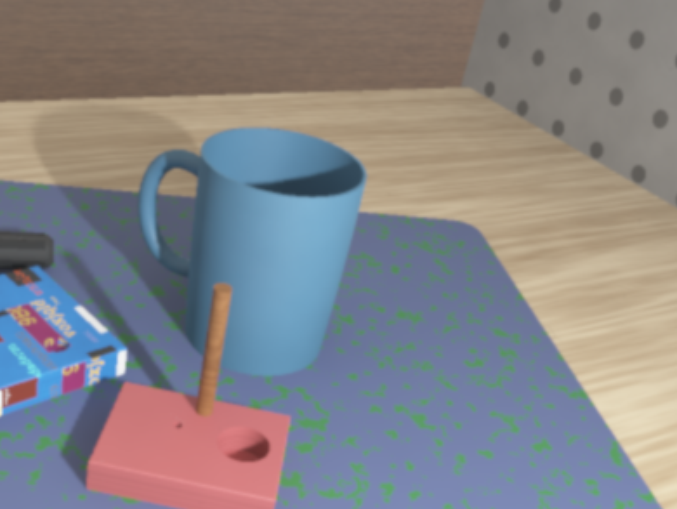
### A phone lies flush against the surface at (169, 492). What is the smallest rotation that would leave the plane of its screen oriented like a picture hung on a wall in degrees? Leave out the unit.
0

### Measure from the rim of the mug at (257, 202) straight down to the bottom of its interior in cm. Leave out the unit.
10.0

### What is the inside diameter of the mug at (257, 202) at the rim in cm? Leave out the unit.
7.8

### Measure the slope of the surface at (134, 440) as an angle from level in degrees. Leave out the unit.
0

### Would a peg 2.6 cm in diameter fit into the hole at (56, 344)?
no

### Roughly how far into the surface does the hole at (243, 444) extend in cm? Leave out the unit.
1.4

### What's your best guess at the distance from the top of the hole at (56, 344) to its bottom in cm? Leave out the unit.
0.4

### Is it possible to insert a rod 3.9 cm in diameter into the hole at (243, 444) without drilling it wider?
no

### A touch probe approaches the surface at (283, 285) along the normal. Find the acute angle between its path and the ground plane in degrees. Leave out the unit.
2

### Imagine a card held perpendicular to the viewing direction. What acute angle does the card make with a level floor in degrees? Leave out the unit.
63

